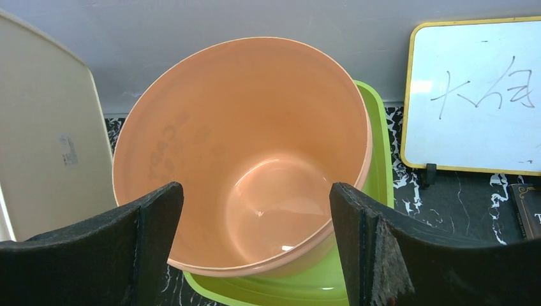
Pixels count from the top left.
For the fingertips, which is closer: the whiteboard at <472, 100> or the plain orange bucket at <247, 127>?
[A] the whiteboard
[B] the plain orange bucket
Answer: B
